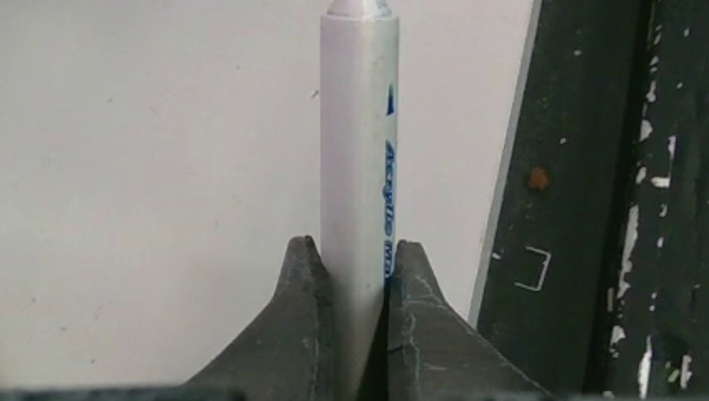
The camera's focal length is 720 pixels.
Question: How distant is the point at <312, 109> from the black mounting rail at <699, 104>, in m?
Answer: 0.125 m

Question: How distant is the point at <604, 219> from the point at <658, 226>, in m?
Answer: 0.025 m

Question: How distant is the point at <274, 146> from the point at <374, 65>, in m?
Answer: 0.146 m

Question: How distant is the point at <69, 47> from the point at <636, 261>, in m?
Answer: 0.232 m

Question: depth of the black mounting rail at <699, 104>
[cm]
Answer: 21.0 cm

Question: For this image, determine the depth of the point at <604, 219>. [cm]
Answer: 22.6 cm

